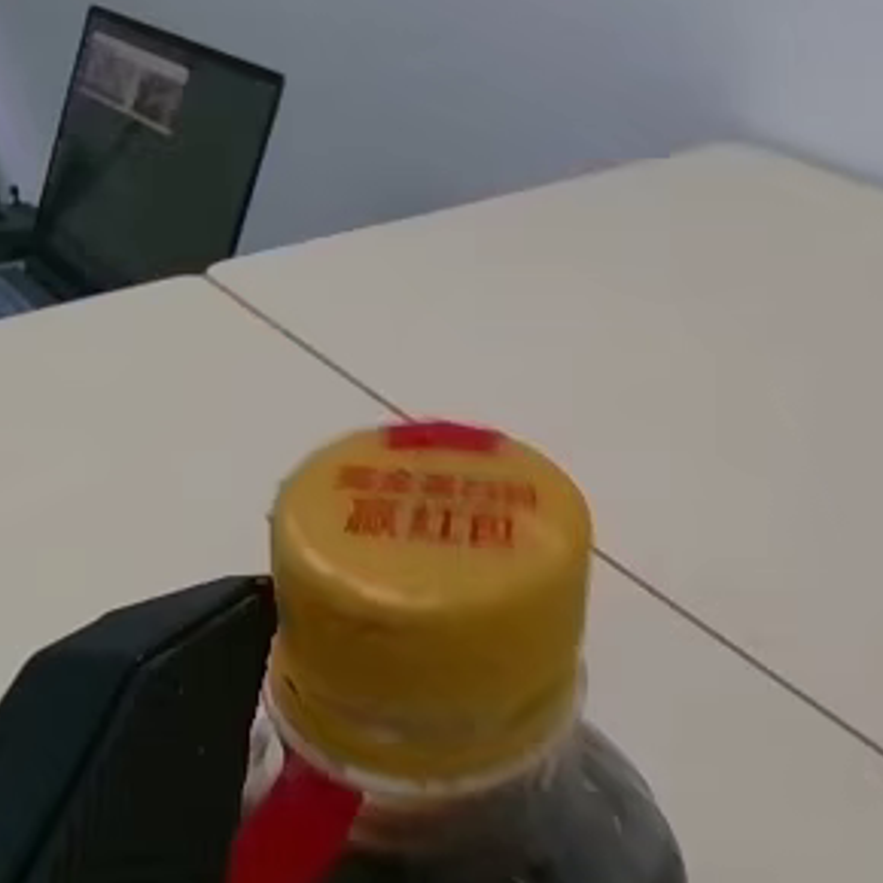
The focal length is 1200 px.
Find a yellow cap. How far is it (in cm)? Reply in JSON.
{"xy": [433, 543], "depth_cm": 9.5}
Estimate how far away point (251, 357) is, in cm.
50.3
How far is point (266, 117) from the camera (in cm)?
72.2
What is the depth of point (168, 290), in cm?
56.1
